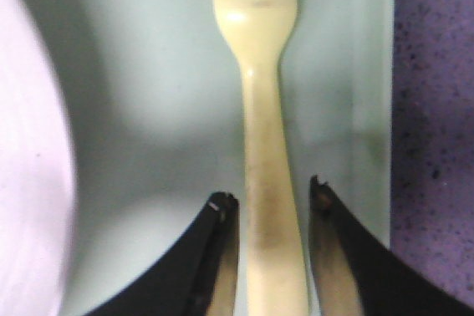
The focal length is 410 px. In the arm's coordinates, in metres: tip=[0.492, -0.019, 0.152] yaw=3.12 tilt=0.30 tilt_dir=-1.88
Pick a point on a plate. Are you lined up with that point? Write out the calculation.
Plate: at (38, 190)
Spot straight below the gripper: (268, 197)
Gap right in the picture ≈ -0.068 m
Gap up in the picture ≈ 0.010 m
Picture right, in the arm's axes = (cos(yaw), sin(yaw)) = (cos(3.12), sin(3.12)) = (-1.000, 0.022)
Picture up, in the arm's axes = (-sin(yaw), cos(yaw)) = (-0.022, -1.000)
Move = gap right * picture right + gap up * picture up = -0.068 * (-1.000, 0.022) + 0.010 * (-0.022, -1.000) = (0.068, -0.011) m
Goal = tip + move = (0.492, -0.019) + (0.068, -0.011) = (0.560, -0.030) m
Length of the move = sqrt(0.068^2 + (-0.011)^2) = 0.069 m
Lined up (within 0.02 m)? 0.069 >= 0.02, so no
